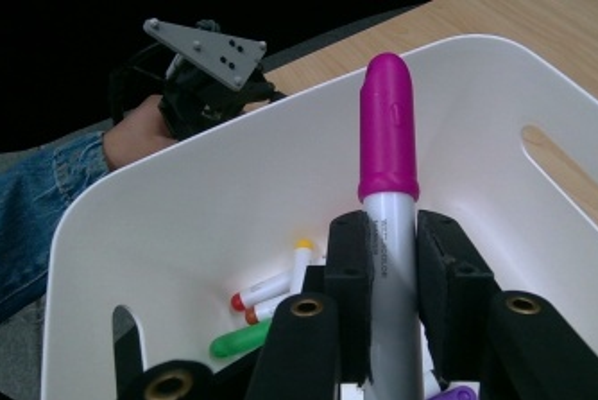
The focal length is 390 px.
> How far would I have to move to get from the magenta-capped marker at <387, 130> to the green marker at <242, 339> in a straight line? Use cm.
21
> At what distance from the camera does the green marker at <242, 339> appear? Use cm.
27
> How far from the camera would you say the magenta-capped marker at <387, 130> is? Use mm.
112
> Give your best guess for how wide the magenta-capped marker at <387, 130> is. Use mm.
16
